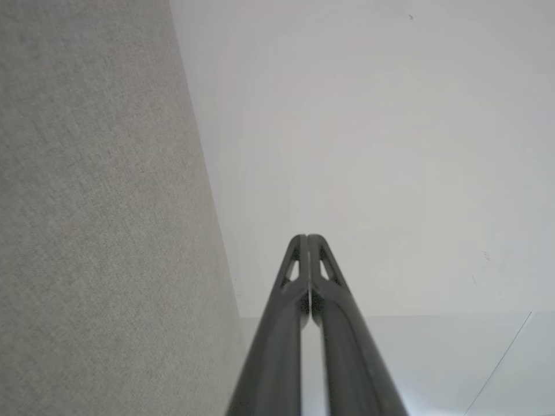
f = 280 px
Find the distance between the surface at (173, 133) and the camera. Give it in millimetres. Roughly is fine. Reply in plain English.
I'd say 306 millimetres.
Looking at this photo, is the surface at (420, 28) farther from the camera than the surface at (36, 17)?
Yes.
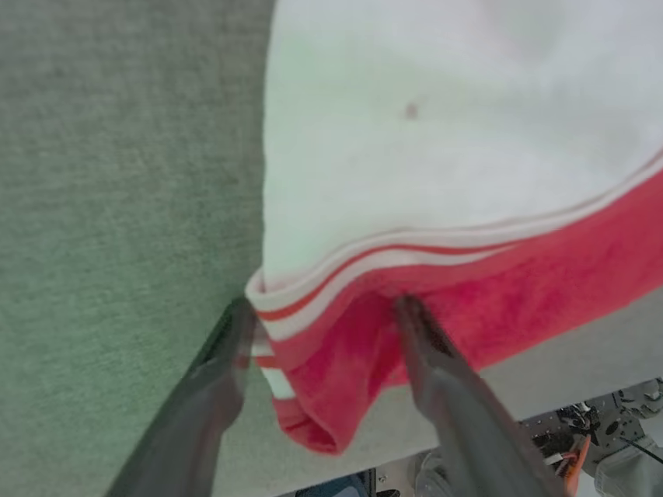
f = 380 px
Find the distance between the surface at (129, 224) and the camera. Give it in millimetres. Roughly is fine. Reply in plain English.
I'd say 94 millimetres.
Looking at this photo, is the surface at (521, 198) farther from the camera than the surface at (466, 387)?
Yes.
